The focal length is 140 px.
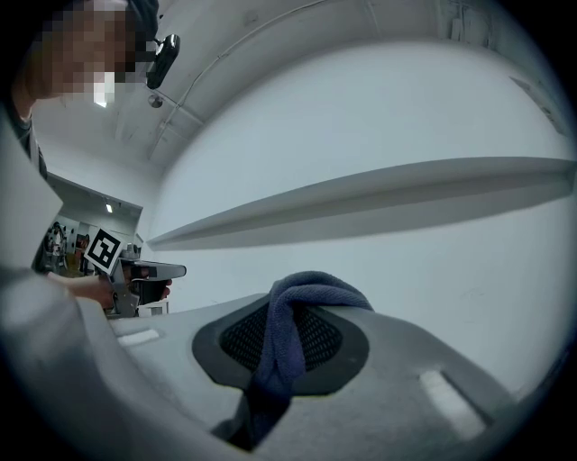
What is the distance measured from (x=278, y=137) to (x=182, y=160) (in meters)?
1.56

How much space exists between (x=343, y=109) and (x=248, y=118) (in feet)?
2.15

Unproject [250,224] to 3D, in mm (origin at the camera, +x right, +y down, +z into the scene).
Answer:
(-208, -17, 718)

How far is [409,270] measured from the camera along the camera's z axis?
1.143ft

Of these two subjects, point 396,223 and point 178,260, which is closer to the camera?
point 396,223

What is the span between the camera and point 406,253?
1.202 ft

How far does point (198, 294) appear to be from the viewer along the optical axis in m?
0.82

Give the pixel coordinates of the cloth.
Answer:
(288, 338)

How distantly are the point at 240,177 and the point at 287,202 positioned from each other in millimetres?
272

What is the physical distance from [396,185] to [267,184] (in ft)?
1.56

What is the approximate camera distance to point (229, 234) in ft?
2.58

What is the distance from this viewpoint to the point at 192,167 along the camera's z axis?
1045 millimetres

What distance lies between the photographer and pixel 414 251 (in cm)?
35.3

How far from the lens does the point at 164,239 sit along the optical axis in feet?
4.43

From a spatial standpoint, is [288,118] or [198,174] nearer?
[288,118]

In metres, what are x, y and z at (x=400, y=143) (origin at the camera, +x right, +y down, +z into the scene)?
(0.336, -0.253, 0.299)

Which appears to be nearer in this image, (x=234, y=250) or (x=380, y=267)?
(x=380, y=267)

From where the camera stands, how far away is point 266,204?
55.9cm
